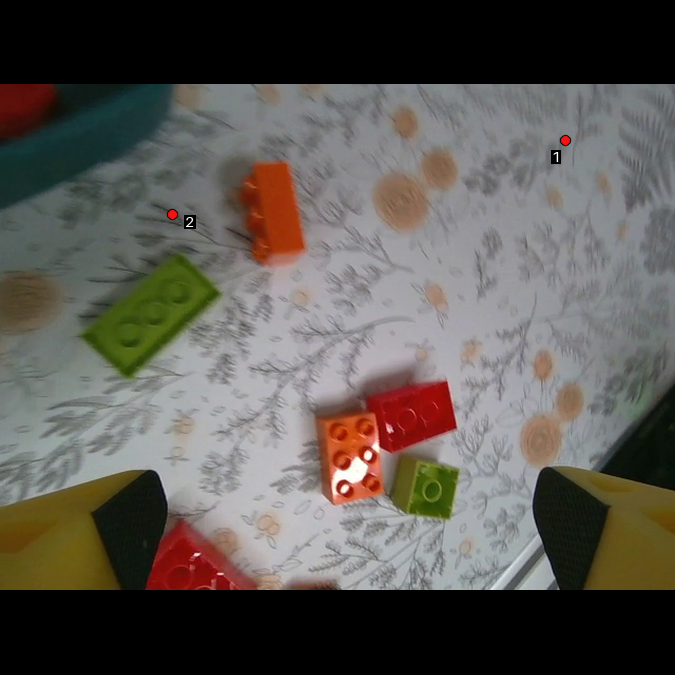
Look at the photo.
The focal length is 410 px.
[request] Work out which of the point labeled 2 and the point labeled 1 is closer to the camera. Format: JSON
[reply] {"estimate": "point labeled 2"}
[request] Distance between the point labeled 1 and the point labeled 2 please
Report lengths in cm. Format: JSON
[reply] {"estimate_cm": 30.7}
